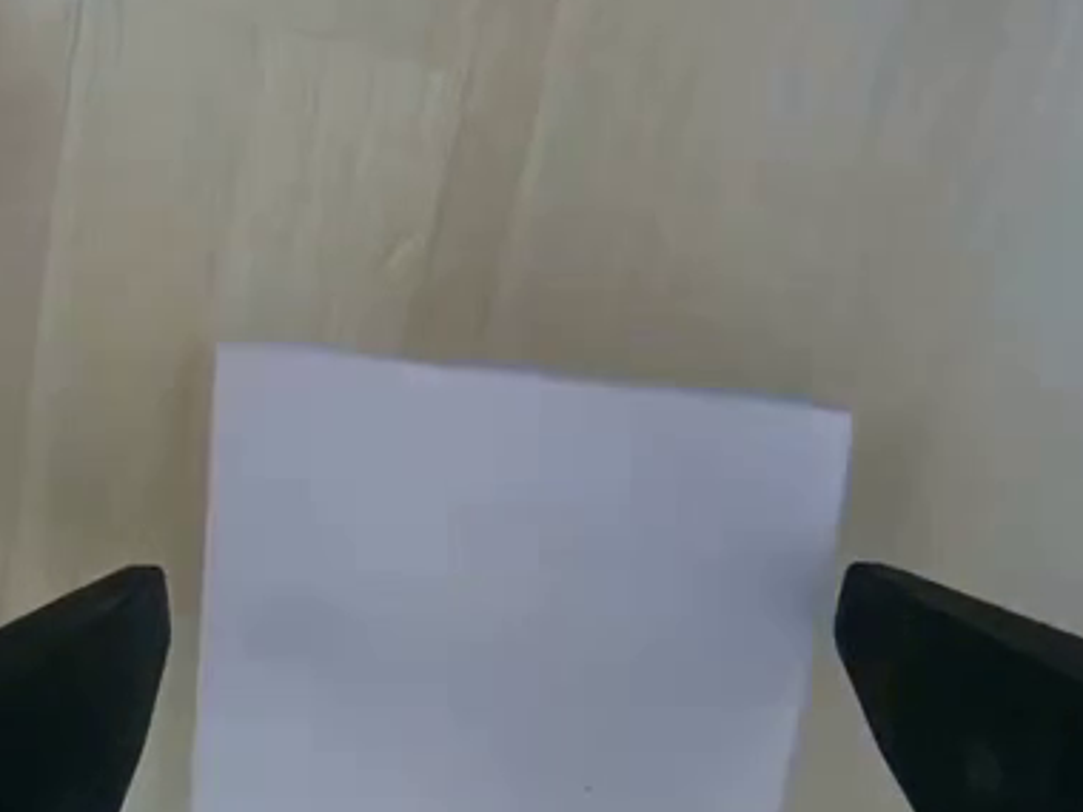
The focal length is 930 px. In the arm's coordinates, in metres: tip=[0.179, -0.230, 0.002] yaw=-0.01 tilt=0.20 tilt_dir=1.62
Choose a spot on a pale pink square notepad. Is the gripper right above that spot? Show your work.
Pale pink square notepad: at (517, 645)
Where the gripper would land: (495, 614)
Error right in the picture ≈ 0.002 m
Error up in the picture ≈ -0.004 m
Picture right, in the arm's axes = (cos(yaw), sin(yaw)) = (cos(-0.01), sin(-0.01)) = (1.000, -0.010)
Picture up, in the arm's axes = (-sin(yaw), cos(yaw)) = (0.010, 1.000)
Move = error right × picture right + error up × picture up = 0.002 × (1.000, -0.010) + (-0.004) × (0.010, 1.000) = (0.002, -0.004) m
New position = tip + move = (0.179, -0.230) + (0.002, -0.004) = (0.181, -0.234) m
Length of the move = √(0.002² + (-0.004)²) = 0.004 m
Lined up (within 0.02 m)? 0.004 < 0.02, so yes
